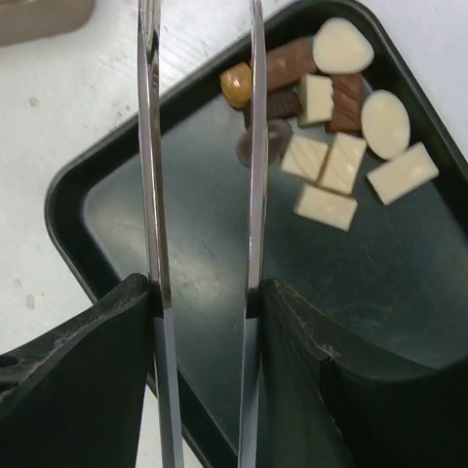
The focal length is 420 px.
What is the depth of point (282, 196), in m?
0.281
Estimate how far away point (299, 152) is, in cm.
26.2
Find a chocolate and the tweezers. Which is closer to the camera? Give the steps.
Chocolate: at (346, 83), depth ≈ 25.1 cm
Tweezers: at (154, 195), depth ≈ 13.0 cm
Comparison: 13.0 < 25.1
Closer: tweezers
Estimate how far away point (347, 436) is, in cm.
5.7
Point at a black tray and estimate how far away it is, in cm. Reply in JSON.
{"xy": [424, 280], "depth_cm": 27.7}
